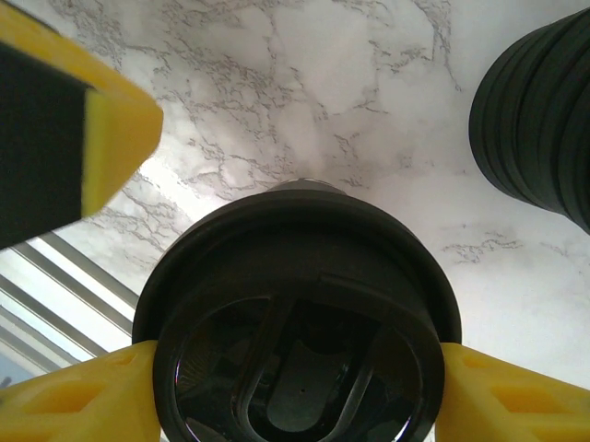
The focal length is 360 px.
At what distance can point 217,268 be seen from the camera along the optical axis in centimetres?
8.3

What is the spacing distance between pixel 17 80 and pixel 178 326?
0.194 feet

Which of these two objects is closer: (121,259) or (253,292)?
(253,292)

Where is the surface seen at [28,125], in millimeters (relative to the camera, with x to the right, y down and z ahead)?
(-56, -21, 76)

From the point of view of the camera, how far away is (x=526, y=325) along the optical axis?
0.217 meters

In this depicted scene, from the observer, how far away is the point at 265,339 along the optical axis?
0.276ft

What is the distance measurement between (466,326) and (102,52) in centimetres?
25.6

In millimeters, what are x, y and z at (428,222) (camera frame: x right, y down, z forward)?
(75, -1, 203)

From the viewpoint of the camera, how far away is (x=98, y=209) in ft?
0.325

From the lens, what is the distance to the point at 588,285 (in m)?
0.209

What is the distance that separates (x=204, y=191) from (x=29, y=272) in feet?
0.413

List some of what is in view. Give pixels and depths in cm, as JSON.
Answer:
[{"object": "coffee cup", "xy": [300, 277], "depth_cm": 7.6}]

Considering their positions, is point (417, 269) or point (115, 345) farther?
point (115, 345)

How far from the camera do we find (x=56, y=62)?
0.282 feet

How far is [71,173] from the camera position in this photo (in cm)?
8.8

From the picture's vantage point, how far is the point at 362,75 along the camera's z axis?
18.3cm

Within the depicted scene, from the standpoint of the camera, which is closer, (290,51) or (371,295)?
(371,295)

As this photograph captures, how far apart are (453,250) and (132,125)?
17.7 centimetres
